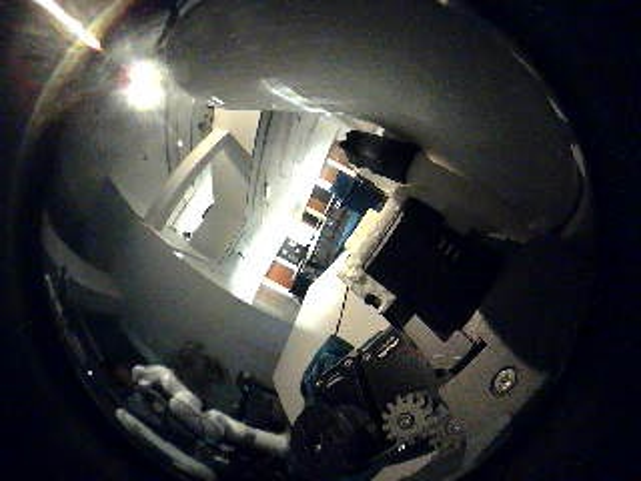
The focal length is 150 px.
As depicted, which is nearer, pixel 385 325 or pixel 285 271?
pixel 385 325

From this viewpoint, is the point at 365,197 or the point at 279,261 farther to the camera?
the point at 279,261

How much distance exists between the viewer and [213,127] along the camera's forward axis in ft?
9.637

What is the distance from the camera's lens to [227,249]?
13.086 feet

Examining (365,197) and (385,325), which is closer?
(385,325)

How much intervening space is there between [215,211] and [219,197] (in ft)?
1.498

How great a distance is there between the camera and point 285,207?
5921 mm

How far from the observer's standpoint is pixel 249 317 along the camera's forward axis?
1837mm

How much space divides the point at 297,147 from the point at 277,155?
0.928 meters

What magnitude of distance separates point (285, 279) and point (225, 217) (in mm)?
3074

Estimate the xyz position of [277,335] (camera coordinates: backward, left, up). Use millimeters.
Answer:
(-1838, 578, -1385)

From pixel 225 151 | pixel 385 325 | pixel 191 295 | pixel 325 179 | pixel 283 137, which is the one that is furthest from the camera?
pixel 325 179

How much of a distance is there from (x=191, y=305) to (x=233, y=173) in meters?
3.341

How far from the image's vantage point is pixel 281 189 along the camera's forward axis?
5.500 meters

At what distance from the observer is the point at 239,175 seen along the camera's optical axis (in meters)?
3.557

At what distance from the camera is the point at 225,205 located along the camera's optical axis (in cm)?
422.0

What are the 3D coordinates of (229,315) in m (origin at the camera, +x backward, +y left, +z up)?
(-1.765, 1.247, -1.103)

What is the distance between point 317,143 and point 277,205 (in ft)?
9.056

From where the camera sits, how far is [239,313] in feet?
5.961

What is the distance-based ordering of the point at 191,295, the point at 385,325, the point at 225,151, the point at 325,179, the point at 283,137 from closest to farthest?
the point at 385,325, the point at 191,295, the point at 225,151, the point at 283,137, the point at 325,179

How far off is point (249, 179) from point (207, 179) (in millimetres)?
1799

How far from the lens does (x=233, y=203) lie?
412.4cm

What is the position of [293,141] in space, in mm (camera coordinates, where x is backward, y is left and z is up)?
(-4429, 835, 3133)
